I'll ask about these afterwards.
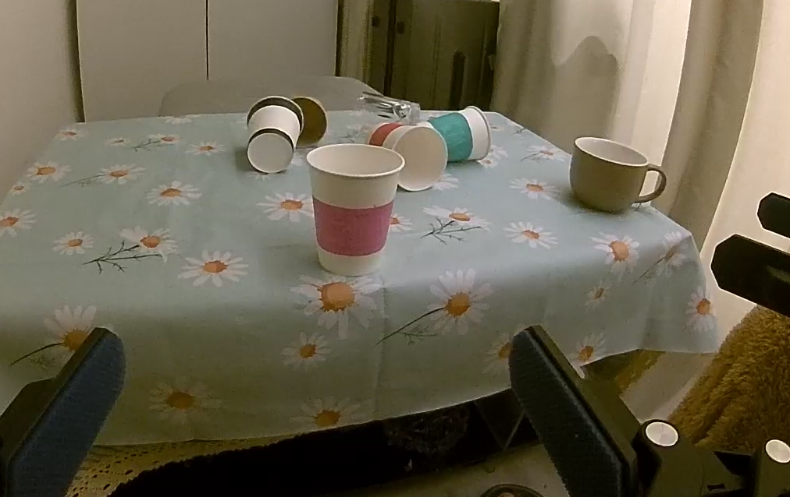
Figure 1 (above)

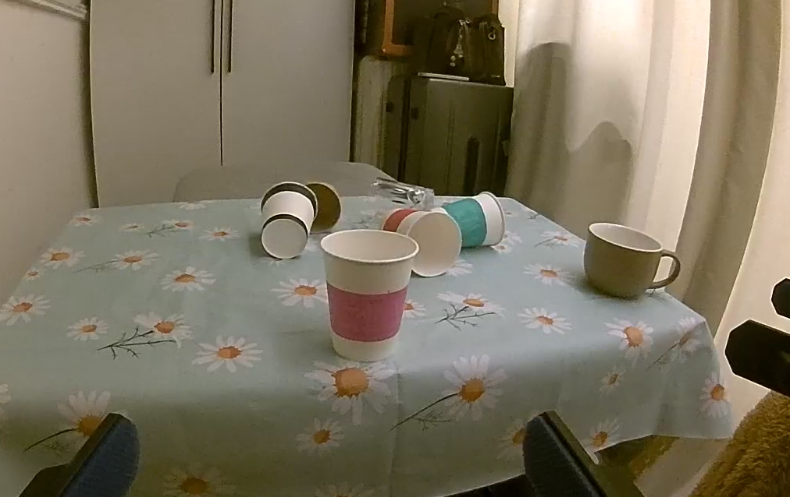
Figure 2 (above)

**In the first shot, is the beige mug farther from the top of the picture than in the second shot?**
no

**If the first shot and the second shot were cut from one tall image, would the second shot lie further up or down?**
up

